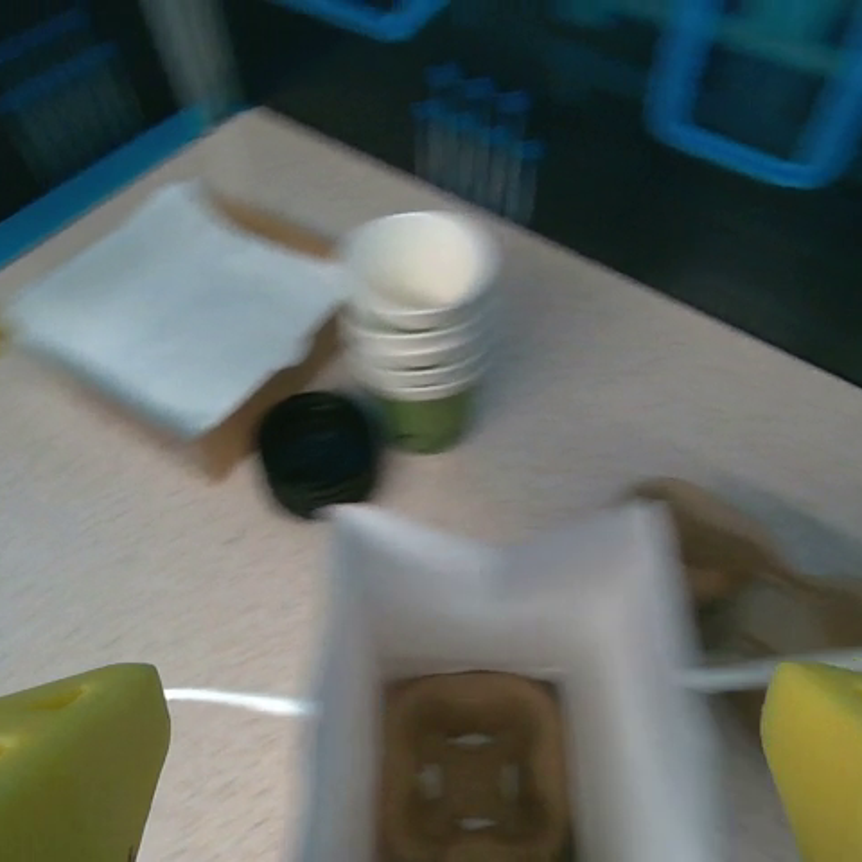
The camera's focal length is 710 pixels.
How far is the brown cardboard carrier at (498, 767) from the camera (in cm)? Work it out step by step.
Actual size ≈ 10.1 cm
Edge pixels: (385, 767), (564, 767)
Size in the image = 564 - 385 = 179 px
Distance = focal length * actual size / size in the image = 710 * 10.1 / 179 = 40.1 cm
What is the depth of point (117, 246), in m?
0.61
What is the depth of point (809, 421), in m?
0.57
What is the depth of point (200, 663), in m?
0.46
